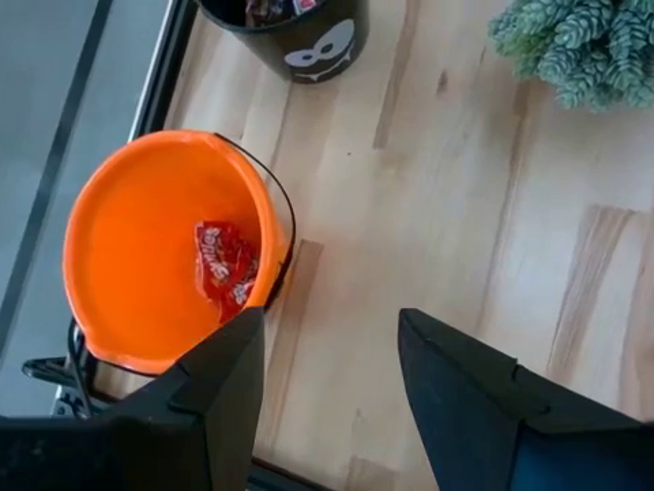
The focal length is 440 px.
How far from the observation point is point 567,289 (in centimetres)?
35.4

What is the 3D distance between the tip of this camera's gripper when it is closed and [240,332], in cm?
2.9

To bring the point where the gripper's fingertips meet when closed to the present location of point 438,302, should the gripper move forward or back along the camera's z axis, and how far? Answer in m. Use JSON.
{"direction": "forward", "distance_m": 0.265}

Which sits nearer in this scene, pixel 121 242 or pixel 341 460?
pixel 121 242

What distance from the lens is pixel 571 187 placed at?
36.3cm

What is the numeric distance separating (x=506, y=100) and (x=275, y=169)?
211mm

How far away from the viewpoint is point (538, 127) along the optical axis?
376mm

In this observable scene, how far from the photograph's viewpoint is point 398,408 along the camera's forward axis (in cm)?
37.0

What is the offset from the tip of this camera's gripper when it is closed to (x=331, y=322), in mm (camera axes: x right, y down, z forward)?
(2, 48, 284)

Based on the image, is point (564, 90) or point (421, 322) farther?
point (564, 90)

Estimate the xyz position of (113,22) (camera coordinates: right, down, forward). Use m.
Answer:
(-0.800, -0.836, 1.593)

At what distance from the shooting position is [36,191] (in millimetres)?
1576

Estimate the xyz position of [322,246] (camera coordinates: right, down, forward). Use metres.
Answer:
(-0.005, 0.001, 0.405)

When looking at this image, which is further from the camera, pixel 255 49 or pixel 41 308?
pixel 41 308

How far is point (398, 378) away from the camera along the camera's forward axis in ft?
1.227

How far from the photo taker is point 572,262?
35.6cm

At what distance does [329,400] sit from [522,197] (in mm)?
235

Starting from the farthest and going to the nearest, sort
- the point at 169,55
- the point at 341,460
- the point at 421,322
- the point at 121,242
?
the point at 169,55
the point at 341,460
the point at 121,242
the point at 421,322

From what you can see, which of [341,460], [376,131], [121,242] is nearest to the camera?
[121,242]

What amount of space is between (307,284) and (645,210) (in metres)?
0.270

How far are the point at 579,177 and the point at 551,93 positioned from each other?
75 mm

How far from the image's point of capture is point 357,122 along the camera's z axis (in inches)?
16.30

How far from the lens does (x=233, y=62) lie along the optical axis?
17.92 inches

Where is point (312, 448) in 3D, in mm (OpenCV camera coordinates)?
(-13, 176, 382)

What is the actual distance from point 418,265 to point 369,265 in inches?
1.64

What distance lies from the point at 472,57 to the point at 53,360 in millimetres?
506

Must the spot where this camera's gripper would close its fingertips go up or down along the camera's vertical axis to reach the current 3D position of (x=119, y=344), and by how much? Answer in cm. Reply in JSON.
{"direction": "down", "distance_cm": 4.9}
